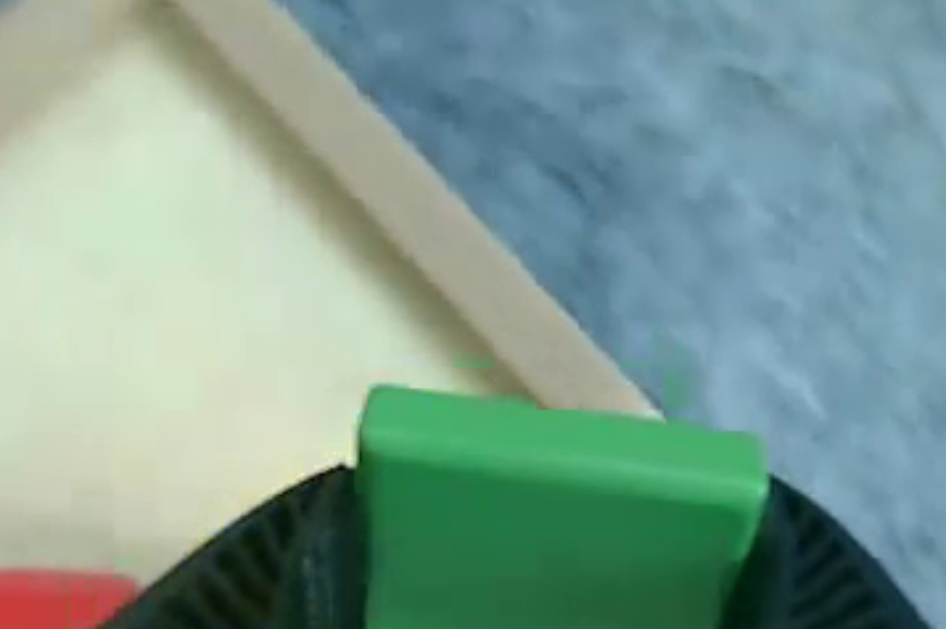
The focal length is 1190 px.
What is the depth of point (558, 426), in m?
0.11
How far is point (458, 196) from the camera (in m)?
0.16
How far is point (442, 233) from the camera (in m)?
0.15
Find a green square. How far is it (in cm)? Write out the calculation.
Pixel: (553, 548)
Edge pixels: (369, 524), (732, 581)
Apparent size = sqrt((732 - 369)**2 + (581 - 524)**2) = 367 px
Physical size ~ 3.3 cm
Depth = focal length * physical size / apparent size = 1190 * 3.3 / 367 = 10.7 cm
